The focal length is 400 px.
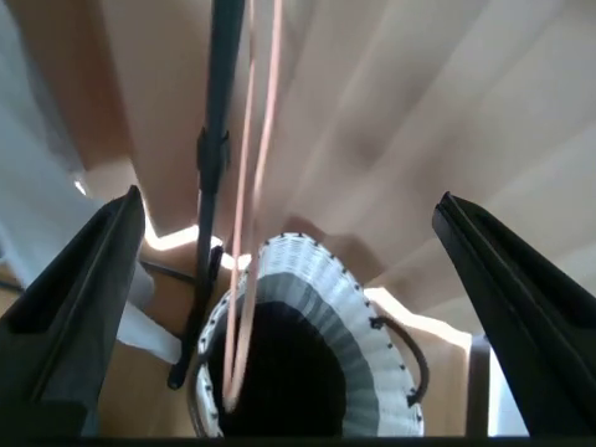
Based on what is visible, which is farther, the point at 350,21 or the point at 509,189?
the point at 509,189

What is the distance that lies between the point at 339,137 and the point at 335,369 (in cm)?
55.9

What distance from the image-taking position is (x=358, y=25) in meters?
0.43

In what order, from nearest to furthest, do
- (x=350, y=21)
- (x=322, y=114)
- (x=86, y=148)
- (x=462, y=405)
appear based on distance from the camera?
(x=350, y=21) < (x=322, y=114) < (x=86, y=148) < (x=462, y=405)

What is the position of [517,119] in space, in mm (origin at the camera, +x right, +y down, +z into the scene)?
(276, -131, 534)

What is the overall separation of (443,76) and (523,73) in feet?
0.27

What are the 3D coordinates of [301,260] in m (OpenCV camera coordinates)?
(0.005, 0.072, 0.805)

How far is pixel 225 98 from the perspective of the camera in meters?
0.29

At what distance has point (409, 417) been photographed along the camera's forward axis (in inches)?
26.67

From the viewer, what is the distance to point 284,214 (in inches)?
33.14

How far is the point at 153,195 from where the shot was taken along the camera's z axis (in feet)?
2.88

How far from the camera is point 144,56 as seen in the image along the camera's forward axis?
50.4 centimetres

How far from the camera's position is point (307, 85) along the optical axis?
513 mm

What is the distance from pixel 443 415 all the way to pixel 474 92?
950 millimetres

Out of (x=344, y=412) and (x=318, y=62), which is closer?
(x=318, y=62)

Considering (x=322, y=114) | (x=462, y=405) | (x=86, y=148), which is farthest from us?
(x=462, y=405)

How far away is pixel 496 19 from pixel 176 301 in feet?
3.02

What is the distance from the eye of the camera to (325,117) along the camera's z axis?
56.7 cm

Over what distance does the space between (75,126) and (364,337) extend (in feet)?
2.18

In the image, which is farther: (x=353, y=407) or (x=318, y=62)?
(x=353, y=407)

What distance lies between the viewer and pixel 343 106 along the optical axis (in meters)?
0.54

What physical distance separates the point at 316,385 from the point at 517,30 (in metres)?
0.76

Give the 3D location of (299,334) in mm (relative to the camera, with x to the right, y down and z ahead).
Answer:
(3, 255, 933)
